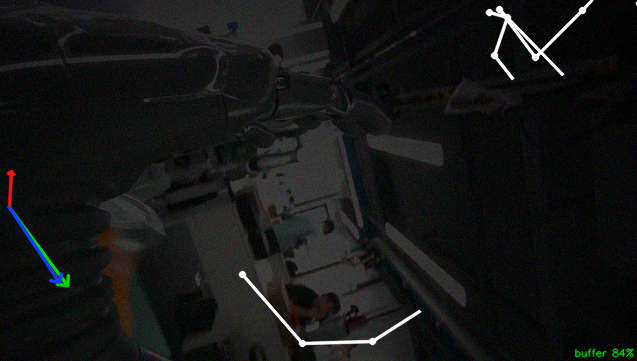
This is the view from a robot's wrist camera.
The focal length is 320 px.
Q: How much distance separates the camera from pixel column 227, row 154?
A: 2.52 meters
